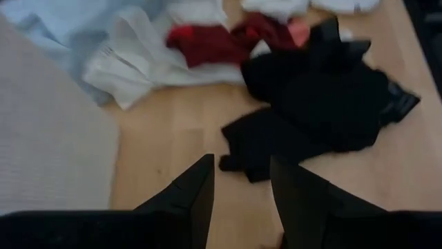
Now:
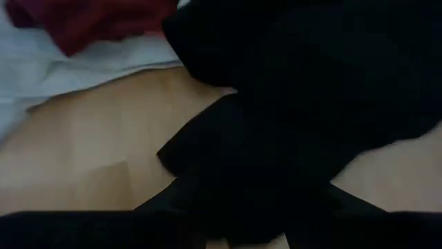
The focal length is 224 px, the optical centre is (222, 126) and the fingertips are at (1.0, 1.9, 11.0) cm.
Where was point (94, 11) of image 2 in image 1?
[210, 49]
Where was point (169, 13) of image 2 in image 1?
[245, 58]
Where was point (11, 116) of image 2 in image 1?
[145, 92]
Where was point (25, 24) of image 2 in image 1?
[173, 47]
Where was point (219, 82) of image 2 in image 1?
[263, 99]
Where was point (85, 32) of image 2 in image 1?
[202, 58]
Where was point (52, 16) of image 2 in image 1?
[190, 48]
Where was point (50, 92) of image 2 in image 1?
[168, 83]
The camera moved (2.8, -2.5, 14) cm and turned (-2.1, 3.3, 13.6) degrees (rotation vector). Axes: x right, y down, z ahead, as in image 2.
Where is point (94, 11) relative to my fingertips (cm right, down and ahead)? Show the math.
Same point in image 1: (210, 49)
Lens distortion: small
Without the rotation = (210, 49) rotated by (2.1, -3.3, -13.6) degrees = (178, 46)
Parallax in x = 178 − 94 = 84 px
Pixels from centre = 178 − 222 = -44 px
Depth = (focal length × move right − pixels from centre × move ahead) ÷ parallax = (224 × 2.8 − (-44) × 14) ÷ 84 = (627.2 − (-616)) ÷ 84 = 1243.2 ÷ 84 = 14.8 cm
Right of the camera ≈ -8.6 cm
Down from the camera ≈ -7.7 cm
From the fingertips = (right, down, depth) − fingertips = (-8.6, -7.7, 14.8) − (1.0, 1.9, 11.0) = (-9.6, -9.6, 3.8) cm
Is that point where the fingertips would close? no
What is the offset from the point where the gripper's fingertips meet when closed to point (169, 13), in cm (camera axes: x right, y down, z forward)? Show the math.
Same point in image 1: (245, 58)
Lens distortion: small
Without the rotation = (245, 58) rotated by (2.1, -3.3, -13.6) degrees = (215, 47)
Parallax in x = 215 − 169 = 46 px
Pixels from centre = 215 − 222 = -7 px
Depth = (focal length × move right − pixels from centre × move ahead) ÷ parallax = (224 × 2.8 − (-7) × 14) ÷ 46 = (627.2 − (-98)) ÷ 46 = 725.2 ÷ 46 = 15.8 cm
Right of the camera = (x − centre x) × depth ÷ focal length = (169 − 222) × 15.8 ÷ 224 = -3.7 cm
Down from the camera = (y − centre y) × depth ÷ focal length = (13 − 126) × 15.8 ÷ 224 = -8.0 cm
From the fingertips = (right, down, depth) − fingertips = (-3.7, -8.0, 15.8) − (1.0, 1.9, 11.0) = (-4.7, -9.9, 4.8) cm
Is that point where the fingertips would close? no
